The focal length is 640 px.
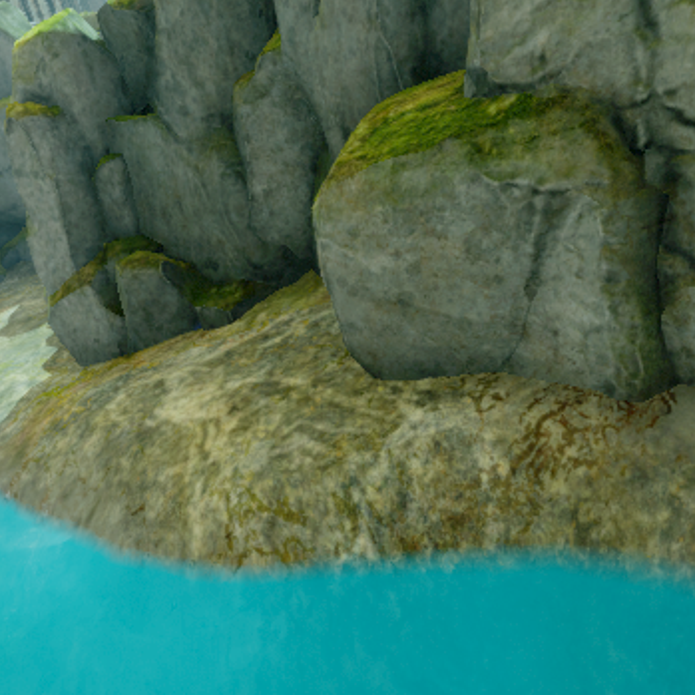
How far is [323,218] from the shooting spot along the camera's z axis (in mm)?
7346

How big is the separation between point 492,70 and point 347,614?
18.9ft

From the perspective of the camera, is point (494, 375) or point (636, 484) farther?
point (494, 375)

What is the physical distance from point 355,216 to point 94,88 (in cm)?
779

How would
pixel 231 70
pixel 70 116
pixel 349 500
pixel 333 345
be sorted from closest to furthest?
1. pixel 349 500
2. pixel 333 345
3. pixel 231 70
4. pixel 70 116

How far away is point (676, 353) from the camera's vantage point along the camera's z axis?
21.3ft

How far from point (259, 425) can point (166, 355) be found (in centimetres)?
398

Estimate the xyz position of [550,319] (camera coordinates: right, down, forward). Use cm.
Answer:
(208, -23, 697)

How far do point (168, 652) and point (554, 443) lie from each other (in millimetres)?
5034

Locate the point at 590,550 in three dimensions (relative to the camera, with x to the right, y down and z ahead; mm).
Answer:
(2346, 2011, 6173)

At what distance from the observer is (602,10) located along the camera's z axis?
6.35 meters

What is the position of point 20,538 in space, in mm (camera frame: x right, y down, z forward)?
(-5009, 2929, 9037)

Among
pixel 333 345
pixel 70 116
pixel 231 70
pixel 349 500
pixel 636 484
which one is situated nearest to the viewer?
pixel 636 484

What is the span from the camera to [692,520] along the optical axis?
586 centimetres

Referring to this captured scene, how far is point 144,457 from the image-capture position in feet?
27.7

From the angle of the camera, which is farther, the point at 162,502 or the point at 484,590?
the point at 162,502

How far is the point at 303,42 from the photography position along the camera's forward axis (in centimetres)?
966

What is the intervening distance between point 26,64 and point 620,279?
11.2 m

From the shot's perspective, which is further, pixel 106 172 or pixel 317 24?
pixel 106 172

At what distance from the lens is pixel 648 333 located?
651 cm

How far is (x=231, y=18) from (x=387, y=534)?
8.47m

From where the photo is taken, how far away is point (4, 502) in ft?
31.9

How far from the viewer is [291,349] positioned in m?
9.59
